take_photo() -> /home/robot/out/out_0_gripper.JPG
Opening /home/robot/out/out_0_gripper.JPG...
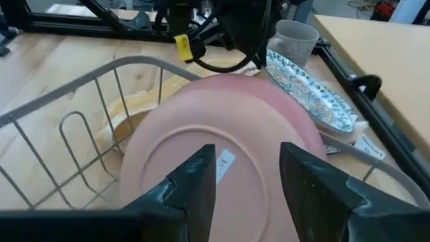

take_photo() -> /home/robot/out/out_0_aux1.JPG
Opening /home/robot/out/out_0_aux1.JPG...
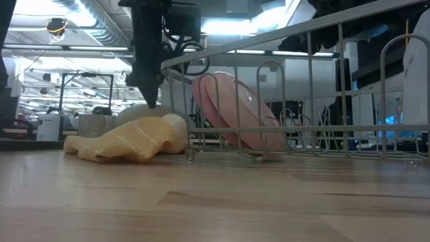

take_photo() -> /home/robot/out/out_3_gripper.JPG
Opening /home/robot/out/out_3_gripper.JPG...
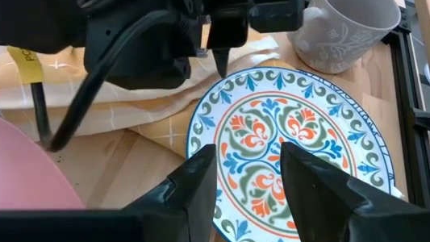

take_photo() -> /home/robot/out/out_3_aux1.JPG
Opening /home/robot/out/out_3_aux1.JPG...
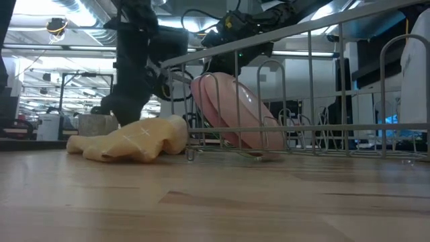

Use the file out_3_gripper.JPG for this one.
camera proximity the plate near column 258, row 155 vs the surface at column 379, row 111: the plate near column 258, row 155
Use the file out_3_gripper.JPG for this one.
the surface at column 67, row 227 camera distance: 3.5 cm
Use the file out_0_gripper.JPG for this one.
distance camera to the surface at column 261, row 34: 26.8 cm
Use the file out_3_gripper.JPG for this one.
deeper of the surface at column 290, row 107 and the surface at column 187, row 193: the surface at column 290, row 107
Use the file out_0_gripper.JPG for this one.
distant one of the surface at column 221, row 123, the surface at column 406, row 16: the surface at column 406, row 16
